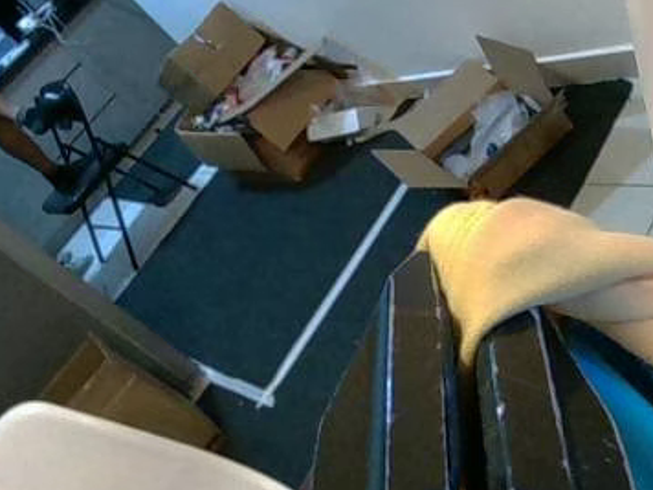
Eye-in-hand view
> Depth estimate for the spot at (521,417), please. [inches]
2.9 in
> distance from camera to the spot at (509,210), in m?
0.099 m
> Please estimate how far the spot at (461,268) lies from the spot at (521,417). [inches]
1.0 in
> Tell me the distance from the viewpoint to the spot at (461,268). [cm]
9.4 cm
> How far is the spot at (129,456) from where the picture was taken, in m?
1.059 m
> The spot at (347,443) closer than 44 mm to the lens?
no
